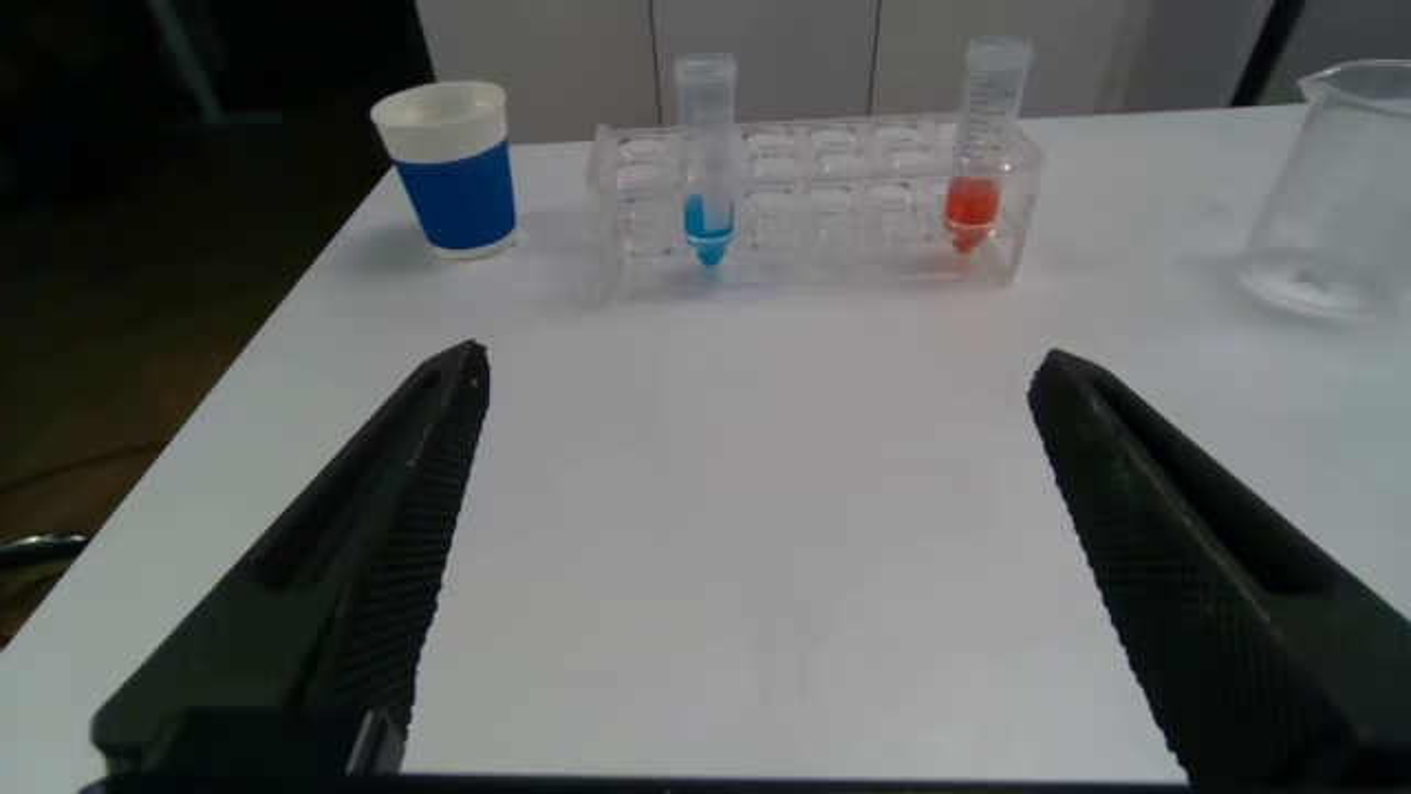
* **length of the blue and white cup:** 4.2 in
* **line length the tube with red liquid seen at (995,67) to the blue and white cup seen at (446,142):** 11.5 in
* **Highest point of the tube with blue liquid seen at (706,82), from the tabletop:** 4.6 in
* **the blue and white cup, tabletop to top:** 3.7 in
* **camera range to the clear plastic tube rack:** 15.4 in
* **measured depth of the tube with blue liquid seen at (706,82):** 14.0 in
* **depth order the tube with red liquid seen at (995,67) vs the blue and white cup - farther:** the blue and white cup
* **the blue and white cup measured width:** 2.6 in
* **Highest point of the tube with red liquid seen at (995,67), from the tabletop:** 4.7 in
